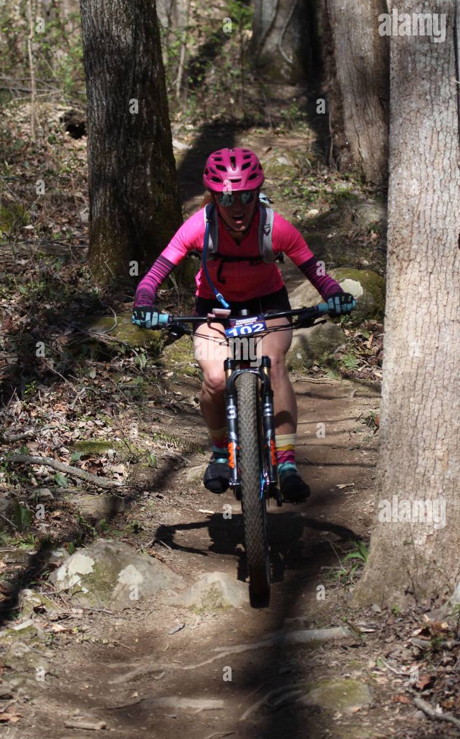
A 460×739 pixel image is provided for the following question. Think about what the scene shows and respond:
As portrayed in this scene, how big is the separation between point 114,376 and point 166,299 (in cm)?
150

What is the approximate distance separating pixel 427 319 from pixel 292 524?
2.19 meters

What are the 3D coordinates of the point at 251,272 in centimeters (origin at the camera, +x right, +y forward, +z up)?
(13, 525, 58)

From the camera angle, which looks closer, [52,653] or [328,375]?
[52,653]

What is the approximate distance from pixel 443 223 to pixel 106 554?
268 cm

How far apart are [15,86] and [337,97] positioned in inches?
191

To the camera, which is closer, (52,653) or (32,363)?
(52,653)

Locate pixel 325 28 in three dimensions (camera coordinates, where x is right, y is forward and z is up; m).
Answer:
(1.39, 12.77, 4.96)

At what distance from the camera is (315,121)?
15412 mm

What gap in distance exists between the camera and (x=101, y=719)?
3935 millimetres

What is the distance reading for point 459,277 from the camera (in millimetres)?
4254

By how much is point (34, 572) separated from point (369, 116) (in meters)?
9.07

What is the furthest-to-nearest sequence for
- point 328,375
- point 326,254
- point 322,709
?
1. point 326,254
2. point 328,375
3. point 322,709

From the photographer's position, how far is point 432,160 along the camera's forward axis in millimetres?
4315

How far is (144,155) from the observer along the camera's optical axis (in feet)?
27.9

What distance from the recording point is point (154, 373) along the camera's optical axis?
8.05 m

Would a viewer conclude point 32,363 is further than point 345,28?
No

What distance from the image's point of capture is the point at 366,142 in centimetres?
1236

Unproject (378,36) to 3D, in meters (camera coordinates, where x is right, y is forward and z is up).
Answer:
(2.06, 12.23, 4.63)

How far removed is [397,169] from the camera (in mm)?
4396

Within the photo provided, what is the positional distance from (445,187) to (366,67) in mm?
8629

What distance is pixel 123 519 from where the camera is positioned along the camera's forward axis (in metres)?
5.95

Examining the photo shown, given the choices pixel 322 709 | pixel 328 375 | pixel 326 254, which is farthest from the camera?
pixel 326 254
